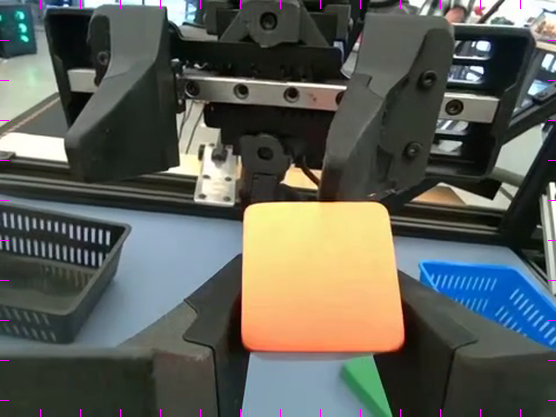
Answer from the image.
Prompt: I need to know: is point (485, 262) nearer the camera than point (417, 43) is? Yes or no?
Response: No

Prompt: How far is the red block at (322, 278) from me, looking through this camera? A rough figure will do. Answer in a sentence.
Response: The depth is 77 mm.

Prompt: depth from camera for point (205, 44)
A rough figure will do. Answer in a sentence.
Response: It's roughly 151 mm from the lens.

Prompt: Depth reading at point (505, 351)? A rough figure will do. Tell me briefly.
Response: Approximately 57 mm.

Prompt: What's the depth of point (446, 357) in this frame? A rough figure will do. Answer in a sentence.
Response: Point (446, 357) sits about 61 mm away.

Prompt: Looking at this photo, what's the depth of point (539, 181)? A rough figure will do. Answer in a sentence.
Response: That's 491 mm.

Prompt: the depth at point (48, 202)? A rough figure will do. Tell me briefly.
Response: 438 mm from the camera.

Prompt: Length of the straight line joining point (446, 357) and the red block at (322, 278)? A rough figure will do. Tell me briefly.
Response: About 26 mm, straight-line.

